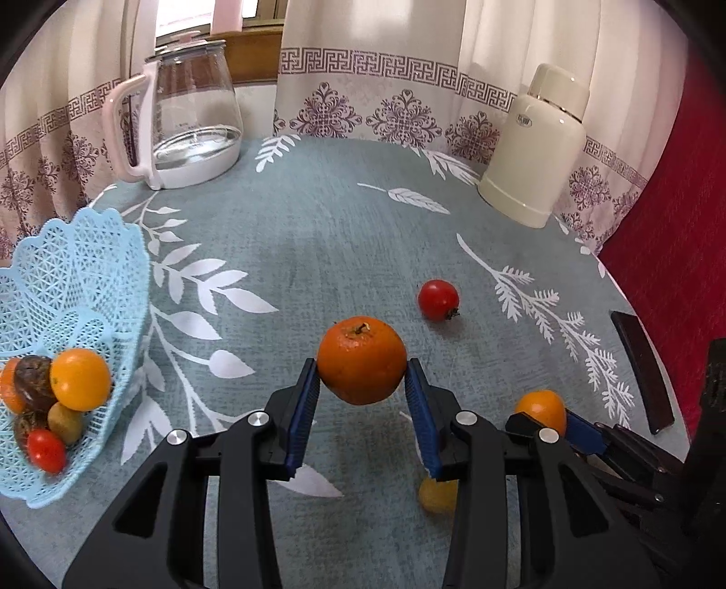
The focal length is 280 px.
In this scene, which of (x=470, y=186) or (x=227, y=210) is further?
(x=470, y=186)

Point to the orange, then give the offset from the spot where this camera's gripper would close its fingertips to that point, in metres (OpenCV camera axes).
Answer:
[540,409], offset (0.105, 0.031, -0.002)

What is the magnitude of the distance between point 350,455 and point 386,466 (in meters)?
0.020

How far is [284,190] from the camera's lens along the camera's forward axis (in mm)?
287

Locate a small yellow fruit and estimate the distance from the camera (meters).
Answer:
(437,496), 0.102 meters

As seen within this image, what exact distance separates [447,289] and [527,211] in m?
0.257

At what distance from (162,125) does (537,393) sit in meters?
0.459

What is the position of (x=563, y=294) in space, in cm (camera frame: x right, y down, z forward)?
(22.5, -0.2, 25.0)

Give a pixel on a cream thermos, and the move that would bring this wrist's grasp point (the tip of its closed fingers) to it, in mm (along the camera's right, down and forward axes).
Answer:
(538,145), offset (234, -234, 142)

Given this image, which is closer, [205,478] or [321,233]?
[205,478]

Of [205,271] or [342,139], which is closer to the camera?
[205,271]

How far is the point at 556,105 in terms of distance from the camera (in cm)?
23.2

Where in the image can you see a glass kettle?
[181,122]

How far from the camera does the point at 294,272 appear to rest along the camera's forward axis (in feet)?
0.682

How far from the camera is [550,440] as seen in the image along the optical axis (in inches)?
2.41

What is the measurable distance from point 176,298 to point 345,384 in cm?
14.8

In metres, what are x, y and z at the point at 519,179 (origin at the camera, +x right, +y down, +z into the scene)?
(0.220, -0.163, 0.316)

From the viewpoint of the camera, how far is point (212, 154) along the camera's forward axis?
0.934 feet

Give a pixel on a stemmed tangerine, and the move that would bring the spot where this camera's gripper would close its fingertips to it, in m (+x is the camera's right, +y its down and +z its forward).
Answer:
(362, 359), offset (0.001, -0.010, -0.024)

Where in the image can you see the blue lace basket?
(77, 281)

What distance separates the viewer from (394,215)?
279 millimetres

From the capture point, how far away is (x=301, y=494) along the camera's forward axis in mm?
110

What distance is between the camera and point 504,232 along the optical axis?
30.8 centimetres
